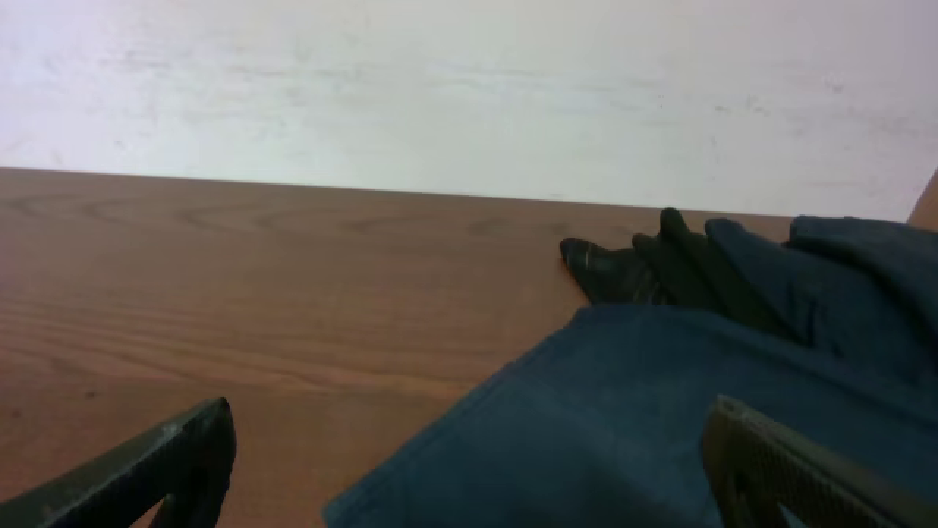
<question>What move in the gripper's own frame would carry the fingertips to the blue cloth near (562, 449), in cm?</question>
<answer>right by 5.7, down by 14.9, forward by 14.1</answer>
